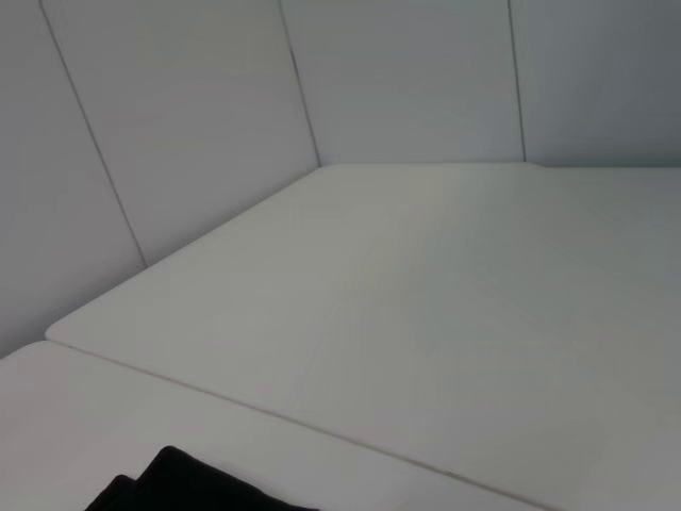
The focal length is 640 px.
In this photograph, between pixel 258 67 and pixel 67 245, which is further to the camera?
pixel 258 67

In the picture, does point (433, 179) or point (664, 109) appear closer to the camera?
point (664, 109)

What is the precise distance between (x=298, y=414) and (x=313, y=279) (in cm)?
24.7

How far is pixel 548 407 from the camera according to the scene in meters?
0.47

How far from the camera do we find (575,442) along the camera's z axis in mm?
435

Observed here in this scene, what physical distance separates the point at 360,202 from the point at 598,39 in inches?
14.86

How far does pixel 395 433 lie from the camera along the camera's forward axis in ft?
1.59

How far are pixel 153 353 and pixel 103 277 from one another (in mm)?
259

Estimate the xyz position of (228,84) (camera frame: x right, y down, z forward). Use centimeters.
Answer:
(-18.4, -26.8, 100.5)

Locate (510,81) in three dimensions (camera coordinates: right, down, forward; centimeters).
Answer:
(22.2, -23.9, 88.0)

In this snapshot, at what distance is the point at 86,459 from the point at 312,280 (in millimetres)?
309

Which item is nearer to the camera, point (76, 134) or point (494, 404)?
point (494, 404)

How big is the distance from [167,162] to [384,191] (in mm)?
323

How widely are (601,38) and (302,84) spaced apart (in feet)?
1.64

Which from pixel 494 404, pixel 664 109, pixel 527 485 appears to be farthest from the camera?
pixel 664 109

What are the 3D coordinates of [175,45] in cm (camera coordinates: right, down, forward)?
(-24.5, -30.3, 92.8)

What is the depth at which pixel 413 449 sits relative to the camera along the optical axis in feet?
1.52

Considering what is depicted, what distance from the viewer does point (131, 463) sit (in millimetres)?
529

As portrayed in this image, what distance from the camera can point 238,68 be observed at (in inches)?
39.90

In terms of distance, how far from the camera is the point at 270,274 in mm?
802

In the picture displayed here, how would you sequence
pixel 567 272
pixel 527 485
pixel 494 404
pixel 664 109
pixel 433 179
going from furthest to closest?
pixel 433 179
pixel 664 109
pixel 567 272
pixel 494 404
pixel 527 485

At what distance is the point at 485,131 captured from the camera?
940 millimetres

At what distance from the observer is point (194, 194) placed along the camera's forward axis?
3.244 ft
